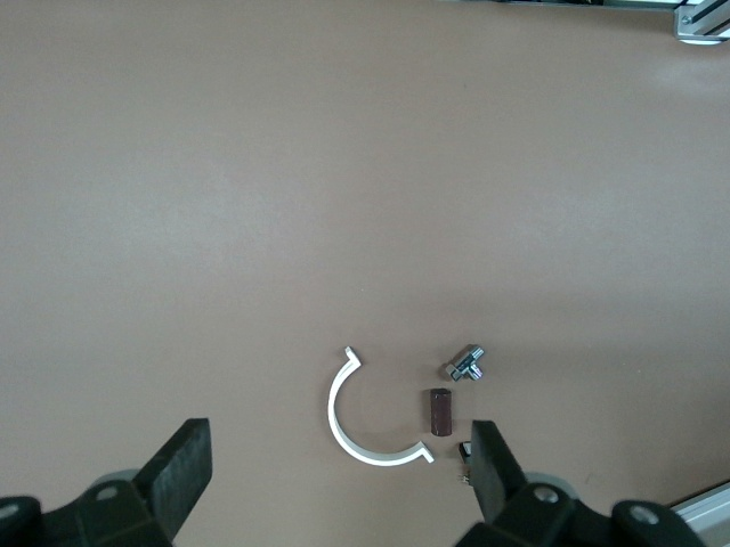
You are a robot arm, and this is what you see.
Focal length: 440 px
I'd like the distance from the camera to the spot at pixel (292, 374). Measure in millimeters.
In camera coordinates, the spot at pixel (292, 374) has a depth of 625 mm.
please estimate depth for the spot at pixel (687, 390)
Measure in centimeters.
From the viewpoint of this photo, the spot at pixel (687, 390) is 65.7 cm away.
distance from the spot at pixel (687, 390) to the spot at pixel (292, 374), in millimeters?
The straight-line distance between the spot at pixel (687, 390) and the spot at pixel (292, 374) is 587 mm.
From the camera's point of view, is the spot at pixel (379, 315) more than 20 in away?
yes
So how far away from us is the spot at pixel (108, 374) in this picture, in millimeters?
Looking through the camera, the spot at pixel (108, 374) is about 613 mm away.
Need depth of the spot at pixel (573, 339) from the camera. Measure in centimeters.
The range from the camera to the spot at pixel (573, 339) is 64.3 cm.
